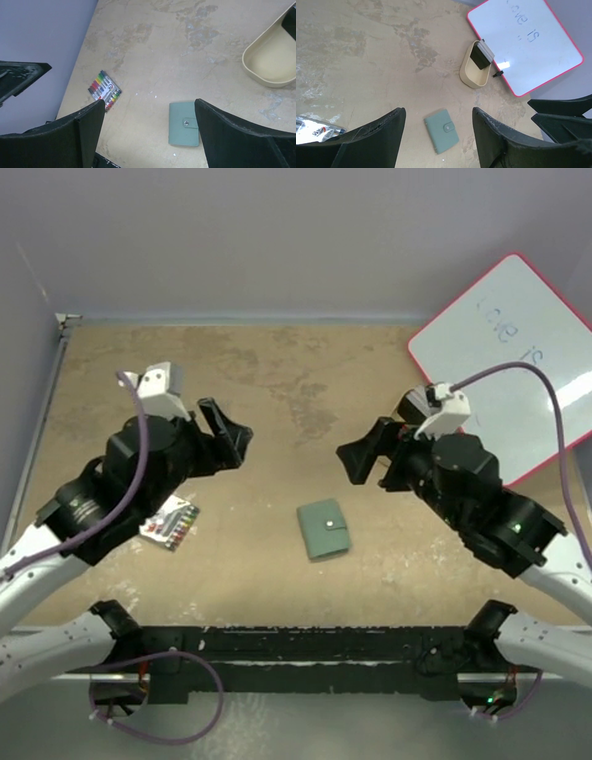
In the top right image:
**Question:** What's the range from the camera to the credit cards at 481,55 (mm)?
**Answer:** 565 millimetres.

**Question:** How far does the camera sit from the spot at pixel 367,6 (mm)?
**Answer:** 446 millimetres.

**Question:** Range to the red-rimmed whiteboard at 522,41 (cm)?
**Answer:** 60.8 centimetres.

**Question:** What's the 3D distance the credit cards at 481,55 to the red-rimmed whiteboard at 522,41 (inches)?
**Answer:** 7.6 inches.

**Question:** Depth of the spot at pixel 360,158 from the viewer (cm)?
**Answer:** 6.9 centimetres.

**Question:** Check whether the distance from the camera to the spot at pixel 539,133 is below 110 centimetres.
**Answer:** Yes.

